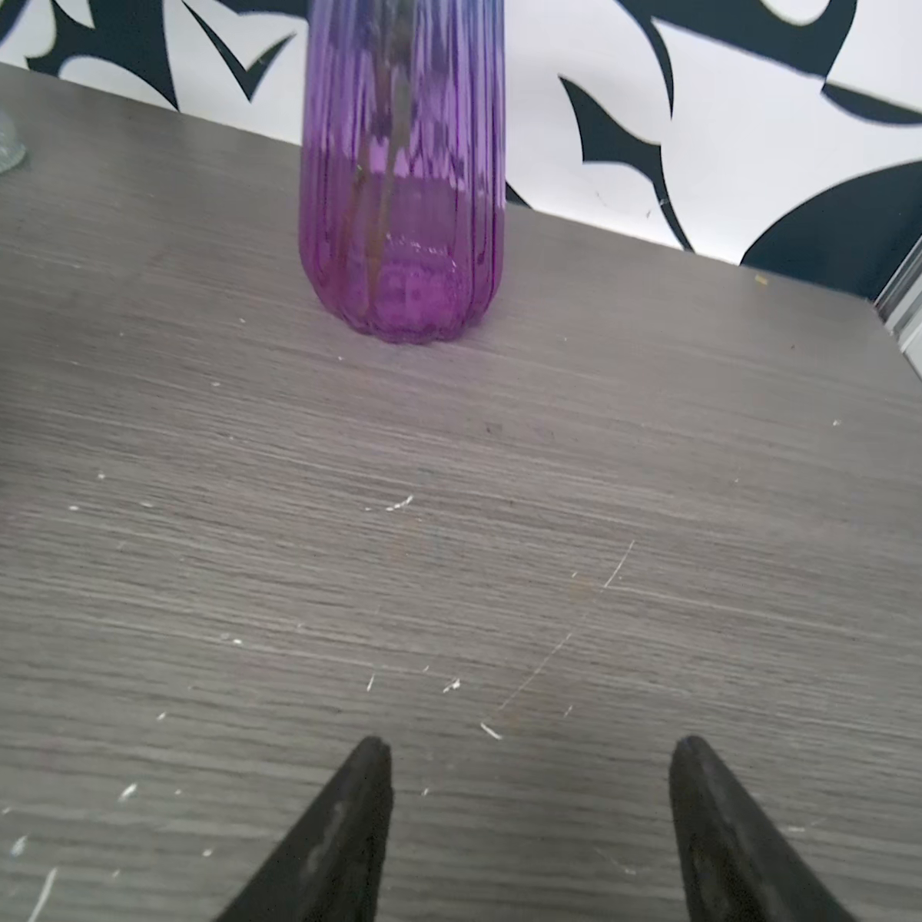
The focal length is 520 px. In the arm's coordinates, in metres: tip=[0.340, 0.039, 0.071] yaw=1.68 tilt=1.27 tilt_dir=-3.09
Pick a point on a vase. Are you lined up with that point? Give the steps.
Vase: pixel (402, 209)
Spot straight below the gripper: (487, 851)
Error right in the picture ~ -0.059 m
Error up in the picture ~ 0.213 m
Picture right, in the arm's axes = (cos(yaw), sin(yaw)) = (cos(1.68), sin(1.68)) = (-0.109, 0.994)
Picture up, in the arm's axes = (-sin(yaw), cos(yaw)) = (-0.994, -0.109)
Move = error right * picture right + error up * picture up = -0.059 * (-0.109, 0.994) + 0.213 * (-0.994, -0.109) = (-0.205, -0.082) m
Target = tip + move = (0.340, 0.039) + (-0.205, -0.082) = (0.135, -0.043) m
Length of the move = sqrt((-0.205)**2 + (-0.082)**2) = 0.221 m
Lined up (within 0.02 m)? 0.221 >= 0.02, so no
